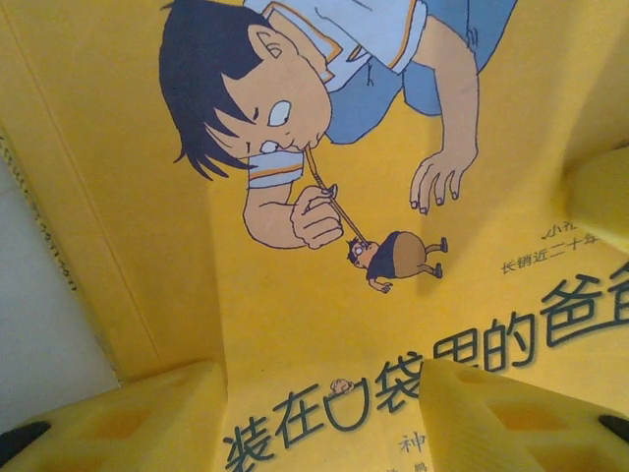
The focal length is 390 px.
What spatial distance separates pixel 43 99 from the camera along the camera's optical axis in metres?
0.066

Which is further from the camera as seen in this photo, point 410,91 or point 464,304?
point 464,304

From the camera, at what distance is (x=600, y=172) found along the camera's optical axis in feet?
0.268

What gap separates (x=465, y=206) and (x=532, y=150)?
19 millimetres

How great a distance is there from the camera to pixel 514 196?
0.291 feet

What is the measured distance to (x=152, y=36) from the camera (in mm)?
65

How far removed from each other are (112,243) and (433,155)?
6.9 centimetres

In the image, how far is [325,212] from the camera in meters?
0.082

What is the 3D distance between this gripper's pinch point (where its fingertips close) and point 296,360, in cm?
0.8

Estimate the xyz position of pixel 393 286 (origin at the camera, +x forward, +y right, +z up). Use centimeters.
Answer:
(9.3, 1.9, -1.2)

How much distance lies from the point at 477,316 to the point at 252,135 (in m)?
0.073

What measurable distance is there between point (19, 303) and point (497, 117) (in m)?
0.105

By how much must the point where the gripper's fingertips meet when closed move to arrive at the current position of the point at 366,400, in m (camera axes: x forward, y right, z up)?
(0.011, 0.012, -0.010)

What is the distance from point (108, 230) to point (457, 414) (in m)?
0.075

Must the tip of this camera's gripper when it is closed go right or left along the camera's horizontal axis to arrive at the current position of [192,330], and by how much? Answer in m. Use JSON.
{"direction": "left", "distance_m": 0.029}

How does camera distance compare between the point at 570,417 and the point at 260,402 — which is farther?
the point at 260,402

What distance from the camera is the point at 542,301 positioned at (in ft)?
0.335

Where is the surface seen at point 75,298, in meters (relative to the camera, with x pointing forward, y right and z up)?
(0.081, -0.051, -0.013)

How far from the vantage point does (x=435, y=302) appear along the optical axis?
0.316ft

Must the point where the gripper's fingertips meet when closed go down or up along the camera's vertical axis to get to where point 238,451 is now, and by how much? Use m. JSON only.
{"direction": "down", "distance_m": 0.023}

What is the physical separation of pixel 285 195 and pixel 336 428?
2.68 inches

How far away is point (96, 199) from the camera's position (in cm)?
7.3

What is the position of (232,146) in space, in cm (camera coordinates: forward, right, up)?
(7.4, -1.6, 1.7)

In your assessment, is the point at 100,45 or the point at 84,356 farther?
the point at 84,356

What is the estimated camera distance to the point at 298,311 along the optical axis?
0.090 metres
